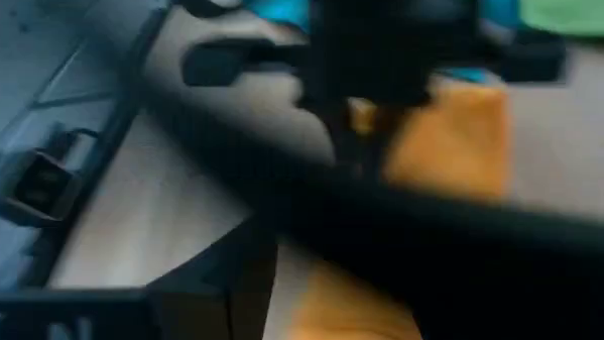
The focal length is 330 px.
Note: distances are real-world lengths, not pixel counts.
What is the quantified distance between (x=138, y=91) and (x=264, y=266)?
351mm

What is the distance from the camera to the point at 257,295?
78 millimetres

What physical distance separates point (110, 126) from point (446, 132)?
0.32 metres

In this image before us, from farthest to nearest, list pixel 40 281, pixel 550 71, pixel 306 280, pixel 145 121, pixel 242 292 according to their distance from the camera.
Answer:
pixel 145 121 > pixel 40 281 > pixel 306 280 > pixel 550 71 > pixel 242 292

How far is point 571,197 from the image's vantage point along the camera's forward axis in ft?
0.63

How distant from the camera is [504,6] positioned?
25.2 centimetres

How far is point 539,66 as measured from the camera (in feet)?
0.49

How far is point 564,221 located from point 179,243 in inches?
9.80

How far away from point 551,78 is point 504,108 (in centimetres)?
8.1

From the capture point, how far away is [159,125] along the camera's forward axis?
0.32 meters

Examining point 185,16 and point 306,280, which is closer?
point 306,280

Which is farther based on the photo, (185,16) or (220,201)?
(185,16)

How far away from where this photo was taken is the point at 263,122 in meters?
0.29

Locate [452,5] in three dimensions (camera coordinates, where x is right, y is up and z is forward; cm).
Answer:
(5.4, 5.9, 11.4)

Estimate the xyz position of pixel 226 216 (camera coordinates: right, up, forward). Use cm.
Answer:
(-5.6, -3.4, 24.3)

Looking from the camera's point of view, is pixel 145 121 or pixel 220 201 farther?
pixel 145 121

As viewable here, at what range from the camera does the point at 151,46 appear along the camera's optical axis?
419 millimetres

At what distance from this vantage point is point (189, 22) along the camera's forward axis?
1.426ft

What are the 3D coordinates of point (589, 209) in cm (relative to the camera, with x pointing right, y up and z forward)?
(16.9, -2.3, 18.7)

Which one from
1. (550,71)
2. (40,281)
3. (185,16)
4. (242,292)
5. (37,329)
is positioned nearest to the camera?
(37,329)

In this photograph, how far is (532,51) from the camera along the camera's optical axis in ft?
0.48

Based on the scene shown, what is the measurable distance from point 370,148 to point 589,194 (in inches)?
5.29

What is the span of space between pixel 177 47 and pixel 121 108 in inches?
4.14
